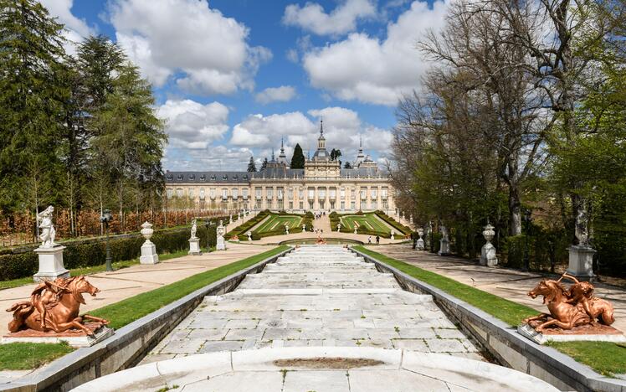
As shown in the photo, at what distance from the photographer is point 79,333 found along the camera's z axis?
5092 mm

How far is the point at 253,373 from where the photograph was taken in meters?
4.83

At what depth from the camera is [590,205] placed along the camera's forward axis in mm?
13584

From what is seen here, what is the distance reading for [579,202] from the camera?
1249 centimetres

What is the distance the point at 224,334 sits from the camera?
646 centimetres

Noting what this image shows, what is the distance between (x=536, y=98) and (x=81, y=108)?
31.7 meters

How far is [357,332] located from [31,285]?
1131 centimetres

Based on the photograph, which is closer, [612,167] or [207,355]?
[207,355]

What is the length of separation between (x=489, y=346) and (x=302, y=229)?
45.2 metres

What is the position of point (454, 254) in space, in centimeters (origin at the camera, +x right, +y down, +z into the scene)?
(861, 355, 2232)

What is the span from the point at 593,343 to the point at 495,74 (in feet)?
40.2

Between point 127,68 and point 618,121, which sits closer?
point 618,121

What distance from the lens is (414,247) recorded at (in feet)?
91.9

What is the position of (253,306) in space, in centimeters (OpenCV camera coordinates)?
(-135, 249, 827)

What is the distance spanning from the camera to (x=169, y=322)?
6.81 m

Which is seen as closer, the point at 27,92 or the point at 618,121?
the point at 618,121

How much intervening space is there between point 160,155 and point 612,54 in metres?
32.7

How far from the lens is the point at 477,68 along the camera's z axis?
16288 millimetres

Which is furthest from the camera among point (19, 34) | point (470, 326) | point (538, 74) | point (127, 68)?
point (127, 68)

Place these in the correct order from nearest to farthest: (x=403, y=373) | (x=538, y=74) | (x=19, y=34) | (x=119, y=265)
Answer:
(x=403, y=373), (x=538, y=74), (x=119, y=265), (x=19, y=34)

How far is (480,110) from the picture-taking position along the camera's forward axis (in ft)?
52.5

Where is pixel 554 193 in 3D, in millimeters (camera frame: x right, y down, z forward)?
(9162, -109, 13874)

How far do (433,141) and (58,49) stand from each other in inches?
1004
